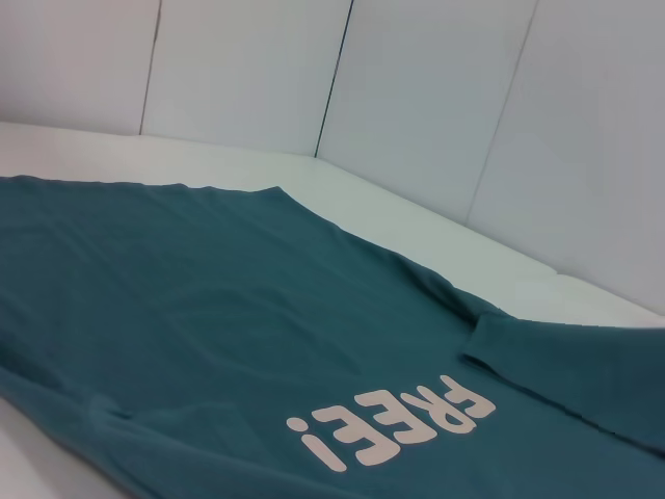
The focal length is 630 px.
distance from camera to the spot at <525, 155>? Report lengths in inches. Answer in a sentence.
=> It's about 39.0 inches away.
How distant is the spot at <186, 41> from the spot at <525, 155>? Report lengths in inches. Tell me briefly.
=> roughly 22.6 inches
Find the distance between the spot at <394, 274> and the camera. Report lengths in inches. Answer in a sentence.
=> The spot at <394, 274> sits about 27.6 inches away.
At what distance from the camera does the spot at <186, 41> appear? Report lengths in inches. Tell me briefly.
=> 41.0 inches, roughly.
